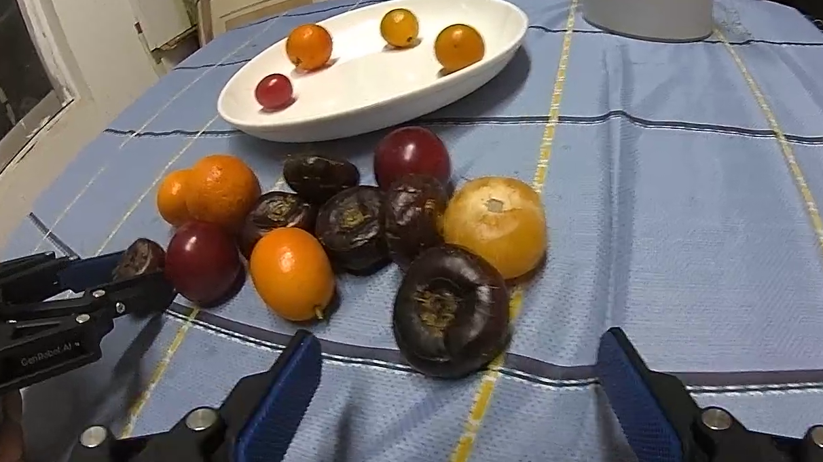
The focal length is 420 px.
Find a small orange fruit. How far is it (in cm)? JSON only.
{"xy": [309, 47], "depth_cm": 33.0}
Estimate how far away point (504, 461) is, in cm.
11.8
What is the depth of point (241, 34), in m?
0.591
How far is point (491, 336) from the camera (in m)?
0.131
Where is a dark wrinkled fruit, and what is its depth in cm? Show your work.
Pixel: (452, 298)
Endpoints: (445, 377), (458, 247)
Span in the image = sqrt((458 - 445)**2 + (377 - 247)**2) = 131 px
Real span ~ 4.5 cm
Distance = focal length * real span / span in the image = 420 * 4.5 / 131 = 14.4 cm
